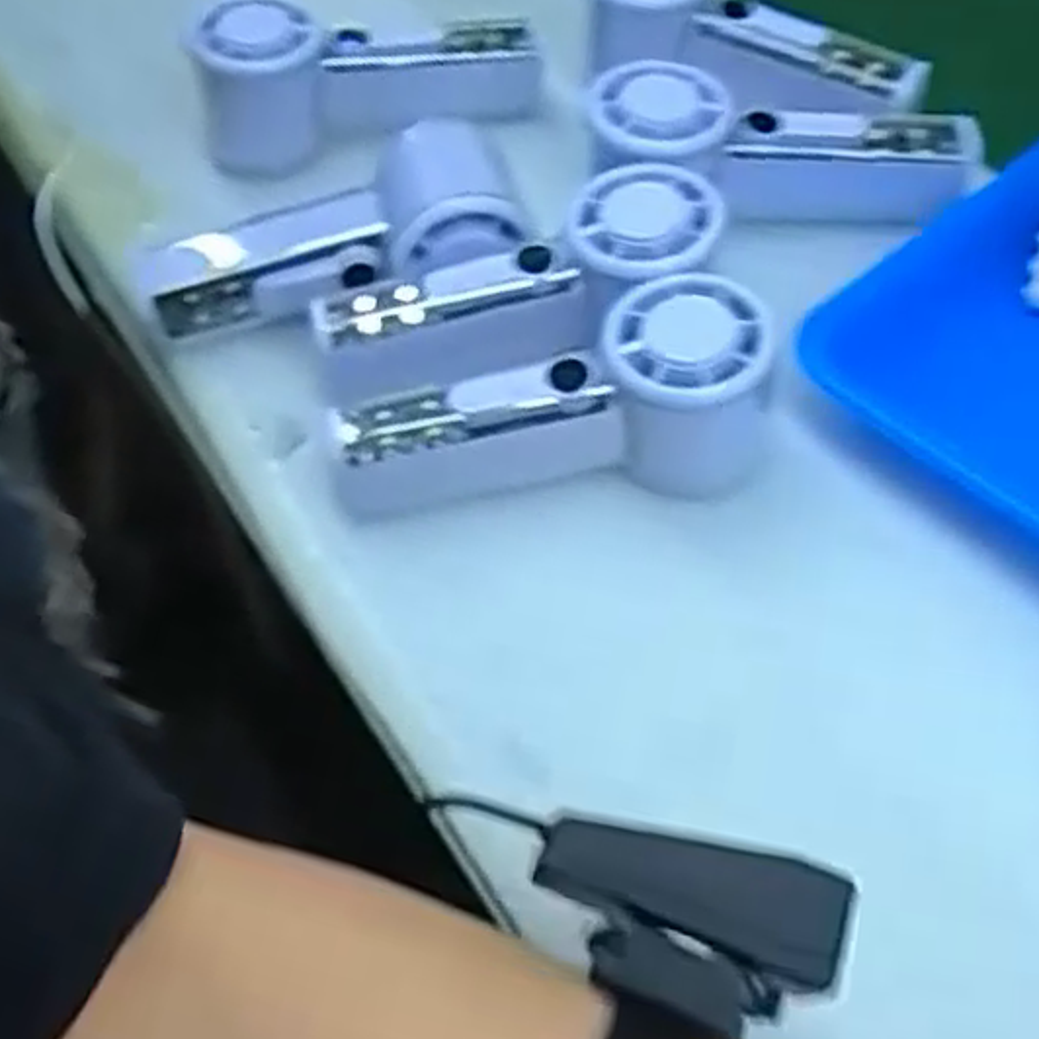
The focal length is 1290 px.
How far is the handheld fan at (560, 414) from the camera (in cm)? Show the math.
Opposite edges: (329, 414), (773, 382)
Actual size ≈ 15.5 cm
Size in the image = √((773 − 329)² + (414 − 382)²) = 445 px
Distance = focal length × actual size / size in the image = 1290 × 15.5 / 445 = 44.9 cm
